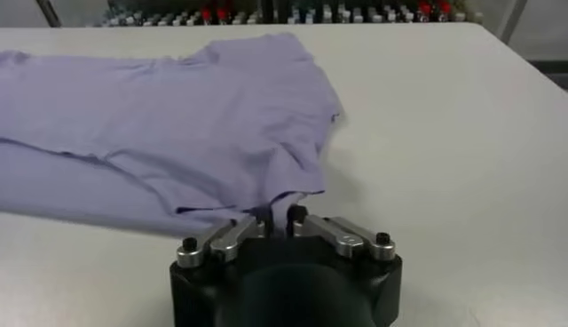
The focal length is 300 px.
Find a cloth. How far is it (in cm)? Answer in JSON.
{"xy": [204, 126], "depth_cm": 32.1}
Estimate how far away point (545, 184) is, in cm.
24.8
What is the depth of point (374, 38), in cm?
50.7
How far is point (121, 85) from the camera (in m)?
0.413
